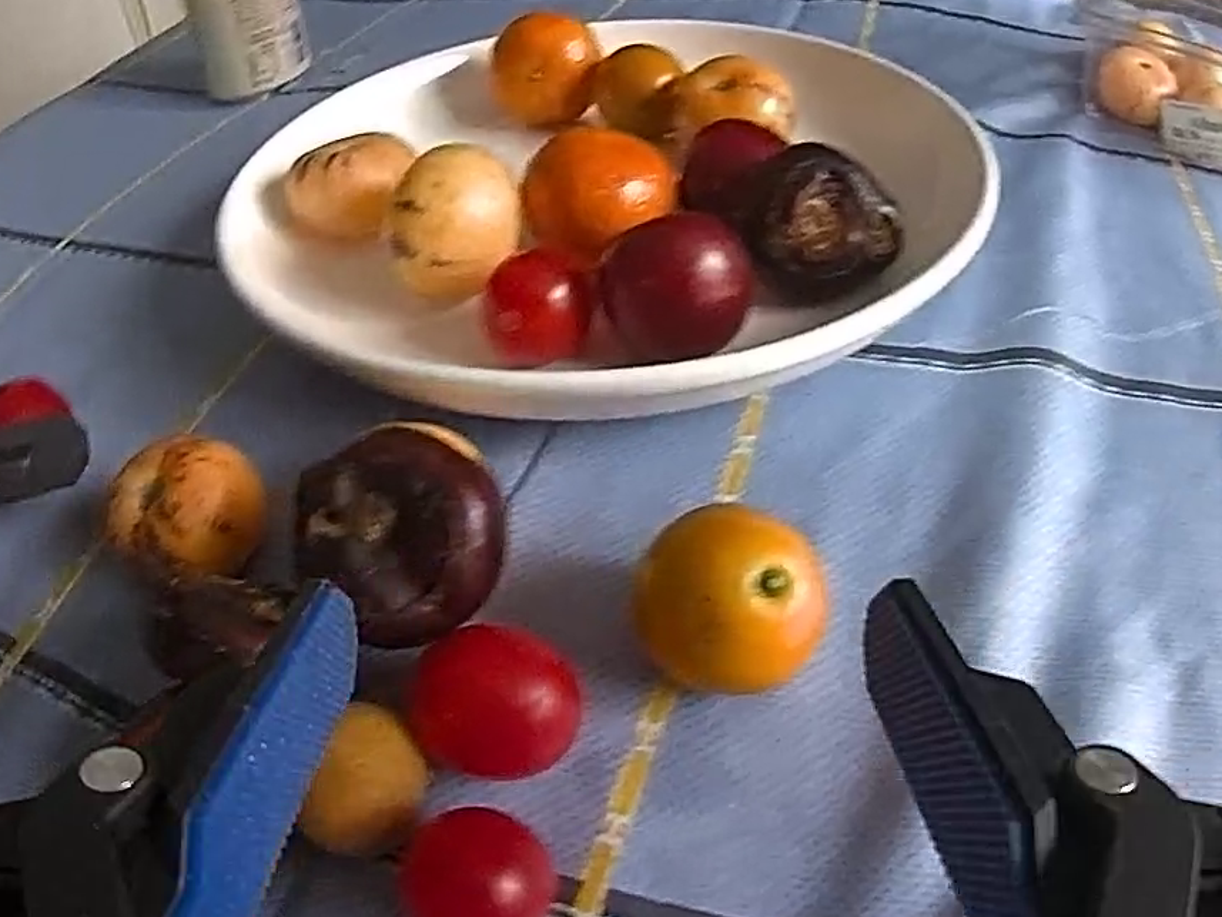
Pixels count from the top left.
[INFO] the orange fruit located at column 727, row 598 span across: 36mm.
